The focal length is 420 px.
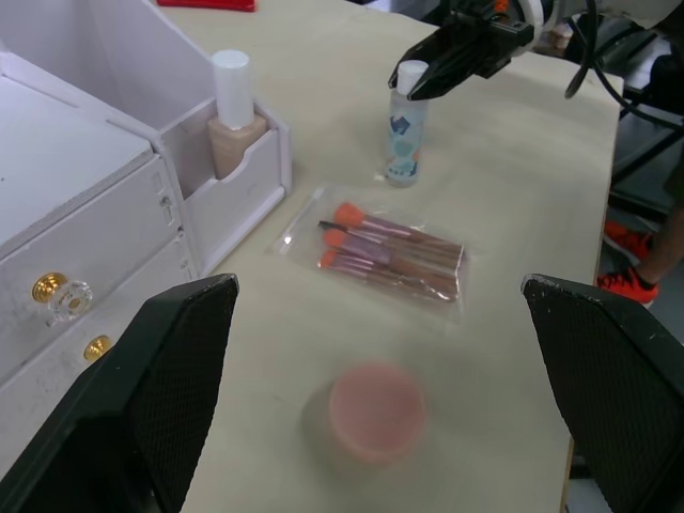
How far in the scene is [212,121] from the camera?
0.288 m

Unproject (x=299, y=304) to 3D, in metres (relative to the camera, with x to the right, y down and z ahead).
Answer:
(-0.030, 0.037, 0.299)

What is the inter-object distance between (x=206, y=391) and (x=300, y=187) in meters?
0.315

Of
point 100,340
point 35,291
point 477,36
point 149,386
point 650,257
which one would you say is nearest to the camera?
point 149,386

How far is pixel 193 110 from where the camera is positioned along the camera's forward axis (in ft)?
0.914

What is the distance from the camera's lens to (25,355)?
0.175 meters

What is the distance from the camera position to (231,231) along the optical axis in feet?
0.989

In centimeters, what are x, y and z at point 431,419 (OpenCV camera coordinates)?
(5.3, 9.9, 24.4)

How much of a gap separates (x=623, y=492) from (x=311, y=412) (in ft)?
0.650

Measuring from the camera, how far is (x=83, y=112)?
8.79 inches

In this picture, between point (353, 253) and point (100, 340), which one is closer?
point (100, 340)

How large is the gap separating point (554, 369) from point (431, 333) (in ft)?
0.659

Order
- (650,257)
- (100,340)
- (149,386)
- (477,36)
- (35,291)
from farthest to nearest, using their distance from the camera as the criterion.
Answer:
1. (650,257)
2. (477,36)
3. (100,340)
4. (35,291)
5. (149,386)

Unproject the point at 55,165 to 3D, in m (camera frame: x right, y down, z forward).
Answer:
(-0.136, -0.041, 0.197)

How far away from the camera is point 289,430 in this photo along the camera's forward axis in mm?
238

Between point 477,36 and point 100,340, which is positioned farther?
point 477,36

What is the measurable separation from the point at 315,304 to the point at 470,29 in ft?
0.779

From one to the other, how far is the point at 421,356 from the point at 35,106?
10.65 inches

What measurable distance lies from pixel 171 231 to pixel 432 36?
262 mm

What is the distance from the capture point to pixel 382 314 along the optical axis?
0.969 ft

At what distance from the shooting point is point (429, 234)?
13.67 inches

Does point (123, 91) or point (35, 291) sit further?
point (123, 91)

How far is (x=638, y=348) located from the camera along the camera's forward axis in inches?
2.52
